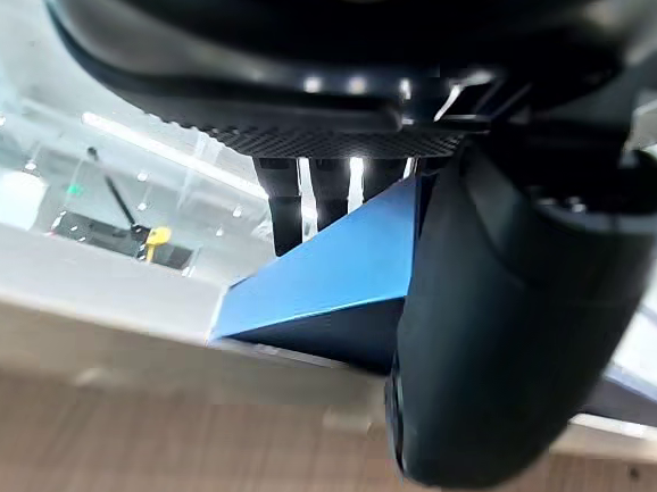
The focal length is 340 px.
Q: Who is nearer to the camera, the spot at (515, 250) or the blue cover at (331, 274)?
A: That's the spot at (515, 250).
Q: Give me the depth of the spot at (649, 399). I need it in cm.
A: Roughly 15.1 cm from the viewpoint.
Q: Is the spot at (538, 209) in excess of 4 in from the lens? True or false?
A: false
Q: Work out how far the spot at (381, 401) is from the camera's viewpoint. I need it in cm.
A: Depth: 12.6 cm.
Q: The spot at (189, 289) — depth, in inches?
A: It's roughly 5.1 in from the lens.
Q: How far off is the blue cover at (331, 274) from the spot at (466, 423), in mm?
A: Roughly 45 mm in a straight line.
